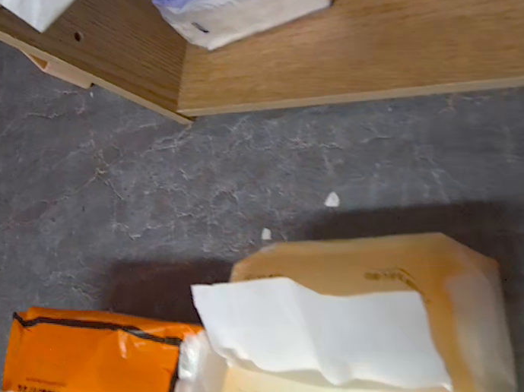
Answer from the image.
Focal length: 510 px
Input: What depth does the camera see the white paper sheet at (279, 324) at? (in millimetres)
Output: The white paper sheet at (279, 324) has a depth from the camera of 220 millimetres.
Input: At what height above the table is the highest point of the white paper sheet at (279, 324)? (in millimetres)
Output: The top of the white paper sheet at (279, 324) is 81 millimetres above the table.
